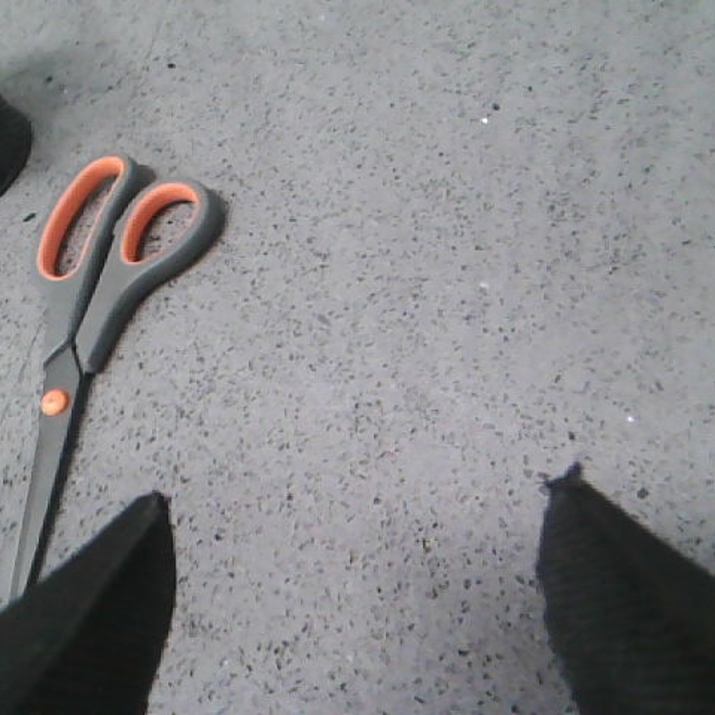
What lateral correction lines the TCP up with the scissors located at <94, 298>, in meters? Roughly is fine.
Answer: 0.11 meters left
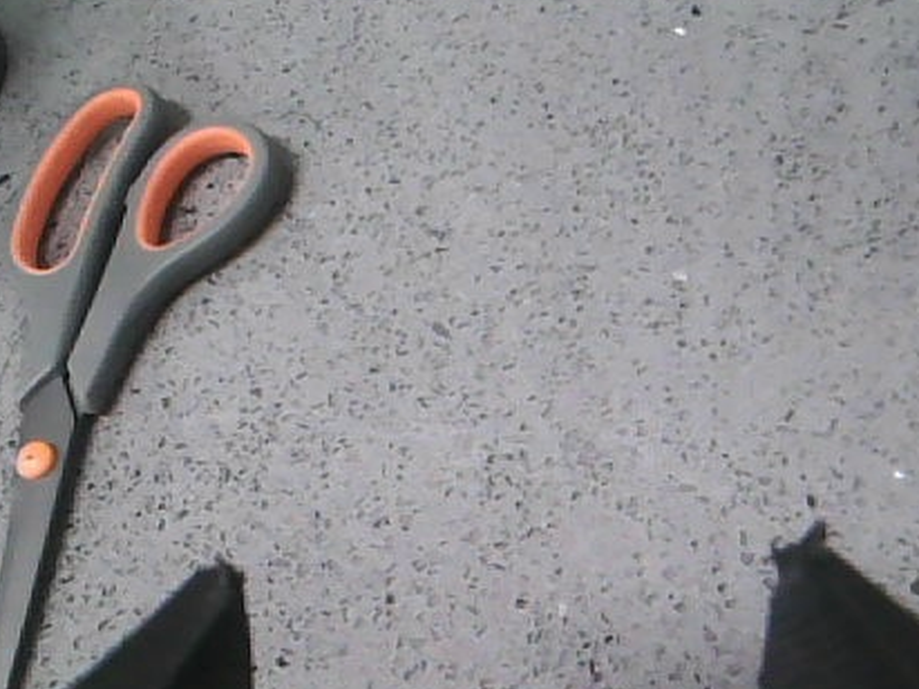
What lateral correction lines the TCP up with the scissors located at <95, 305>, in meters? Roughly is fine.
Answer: 0.11 meters left
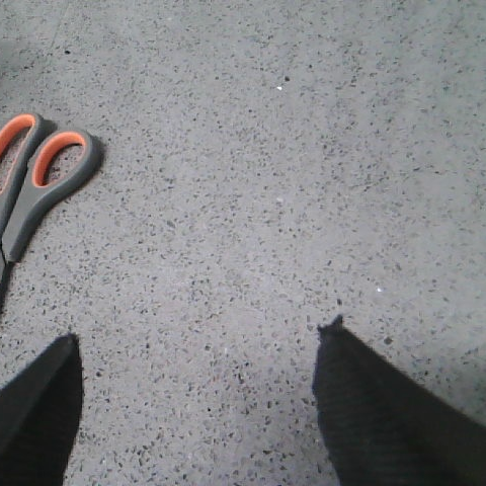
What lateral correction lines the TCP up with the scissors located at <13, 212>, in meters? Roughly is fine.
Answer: 0.11 meters left
